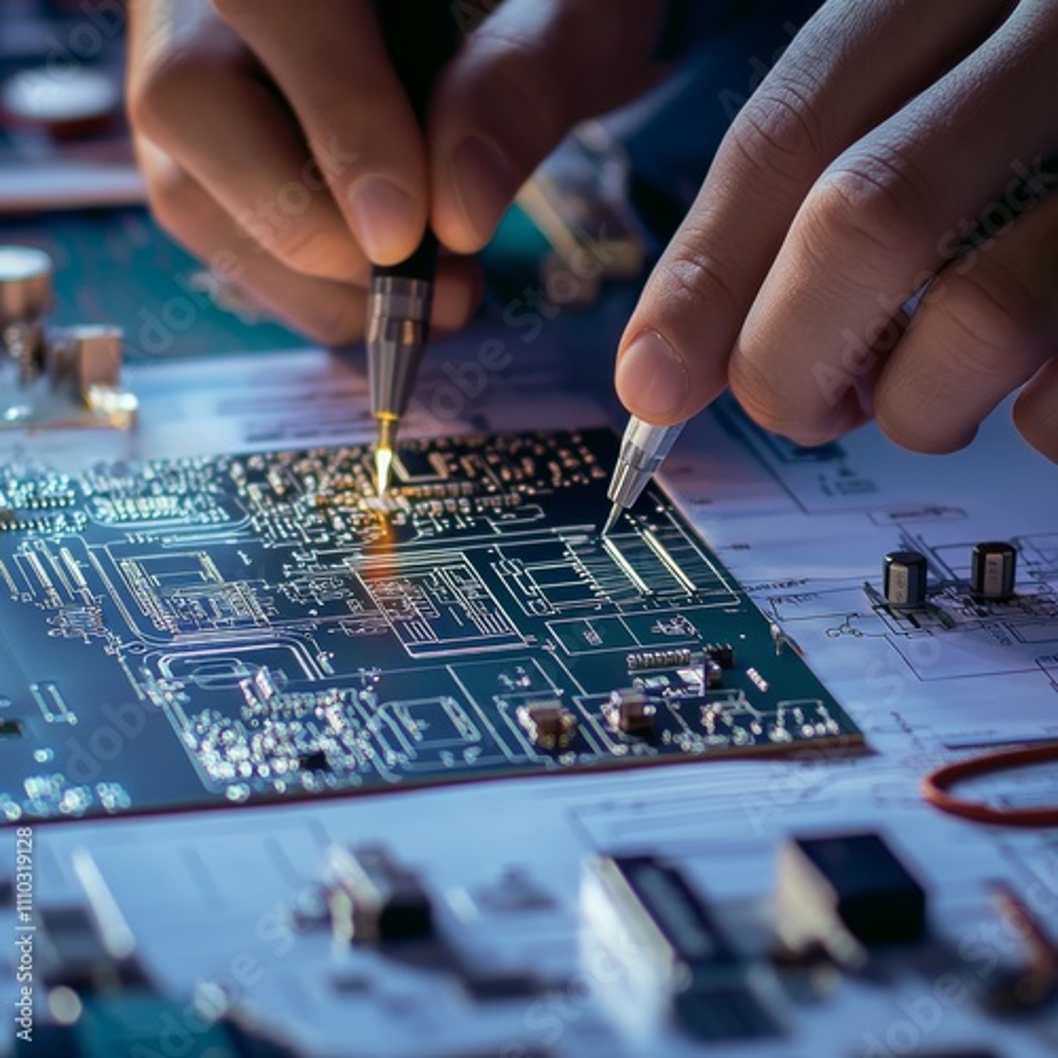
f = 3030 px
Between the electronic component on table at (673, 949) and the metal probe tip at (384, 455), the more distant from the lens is the metal probe tip.
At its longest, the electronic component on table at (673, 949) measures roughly 28mm.
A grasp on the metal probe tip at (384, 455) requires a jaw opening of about 3mm.
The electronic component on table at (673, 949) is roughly 15mm across.
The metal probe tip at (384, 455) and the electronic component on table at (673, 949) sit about 138mm from each other.
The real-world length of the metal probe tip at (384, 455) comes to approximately 12mm.
